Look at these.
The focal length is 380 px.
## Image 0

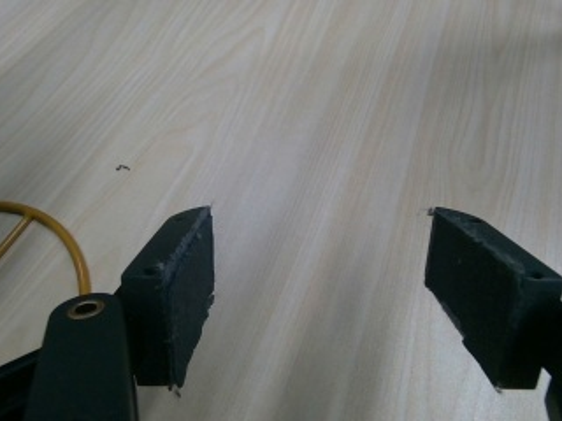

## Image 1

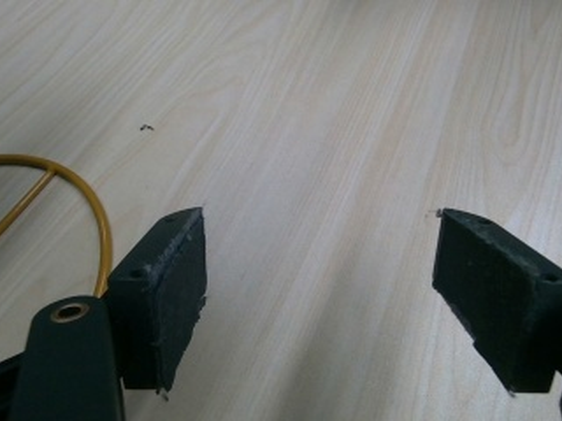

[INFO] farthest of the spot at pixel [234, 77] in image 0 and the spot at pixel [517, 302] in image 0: spot at pixel [234, 77] in image 0
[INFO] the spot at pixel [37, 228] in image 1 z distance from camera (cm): 19.7
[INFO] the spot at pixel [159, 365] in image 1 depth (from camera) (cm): 7.4
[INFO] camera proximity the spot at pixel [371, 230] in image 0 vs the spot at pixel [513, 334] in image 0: spot at pixel [513, 334] in image 0
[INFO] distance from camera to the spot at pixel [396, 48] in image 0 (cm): 27.0
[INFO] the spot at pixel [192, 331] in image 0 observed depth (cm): 8.5
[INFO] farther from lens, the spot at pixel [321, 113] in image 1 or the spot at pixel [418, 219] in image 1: spot at pixel [321, 113] in image 1
